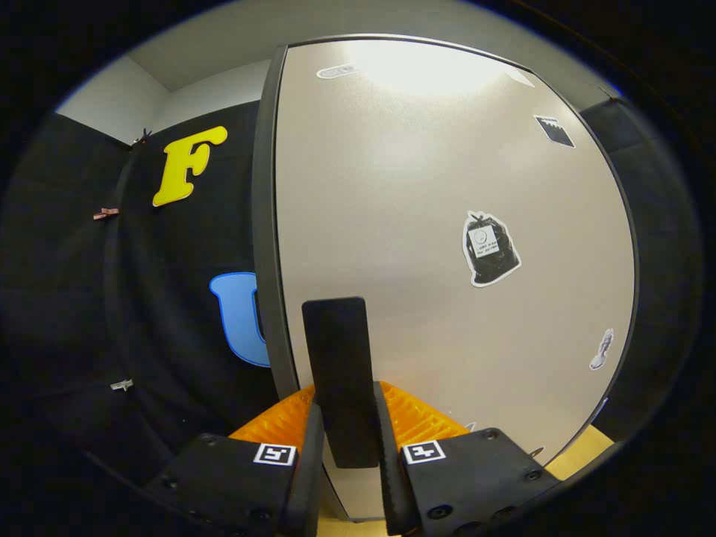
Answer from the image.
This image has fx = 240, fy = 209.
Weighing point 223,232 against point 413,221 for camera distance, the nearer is point 413,221.
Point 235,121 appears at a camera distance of 62 cm.
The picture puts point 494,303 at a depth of 15 cm.
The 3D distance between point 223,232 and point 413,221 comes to 61 cm.
